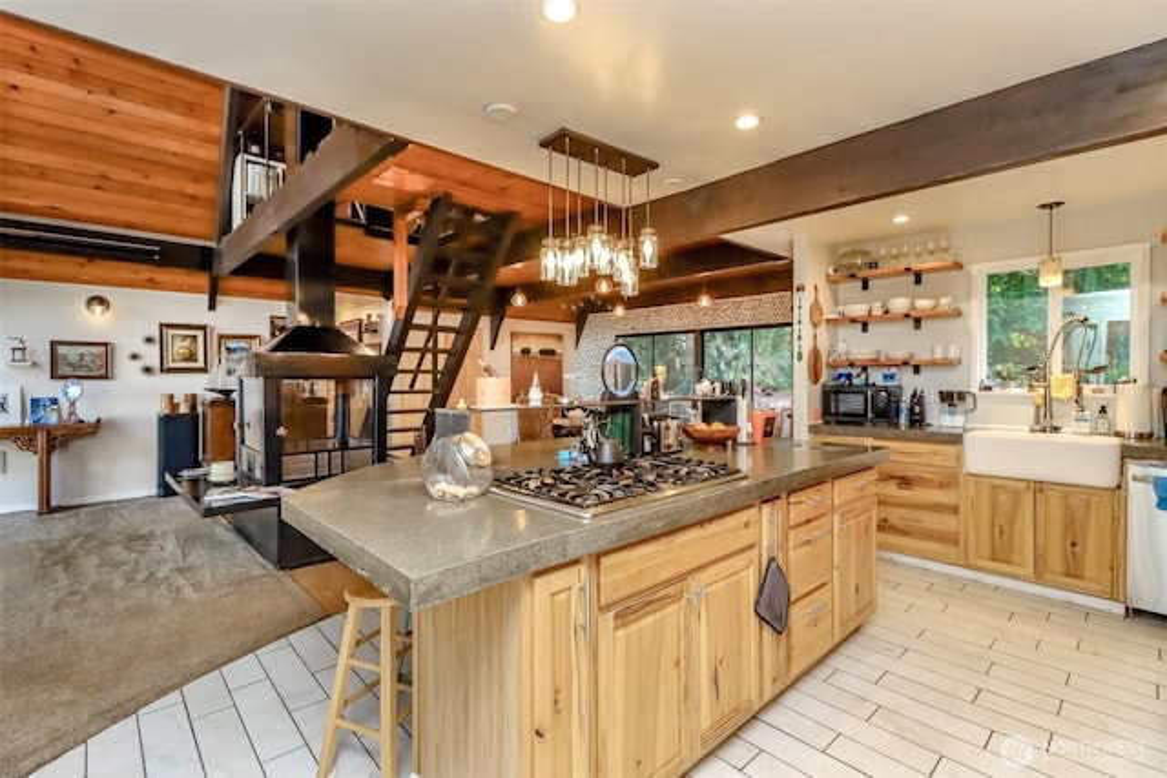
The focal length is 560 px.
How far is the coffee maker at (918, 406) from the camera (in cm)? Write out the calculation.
Edge pixels: (917, 389), (917, 428)
Physical size ≈ 29.4 cm
Size in pixels = 428 - 389 = 39 px
Depth = focal length × physical size / size in pixels = 560 × 29.4 / 39 = 422.2 cm
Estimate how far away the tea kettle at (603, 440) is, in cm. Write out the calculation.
Edge pixels: (587, 414), (612, 466)
Physical size ≈ 24.6 cm
Size in pixels = √((612 - 587)² + (466 - 414)²) = 58 px
Depth = focal length × physical size / size in pixels = 560 × 24.6 / 58 = 237.5 cm
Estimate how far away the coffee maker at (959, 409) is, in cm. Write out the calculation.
Edge pixels: (957, 389), (957, 430)
Physical size ≈ 29.8 cm
Size in pixels = 430 - 389 = 41 px
Depth = focal length × physical size / size in pixels = 560 × 29.8 / 41 = 407.0 cm
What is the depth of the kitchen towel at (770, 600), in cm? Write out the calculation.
Edge pixels: (778, 560), (769, 627)
Physical size ≈ 25.8 cm
Size in pixels = √((778 - 769)² + (627 - 560)²) = 68 px
Depth = focal length × physical size / size in pixels = 560 × 25.8 / 68 = 212.5 cm
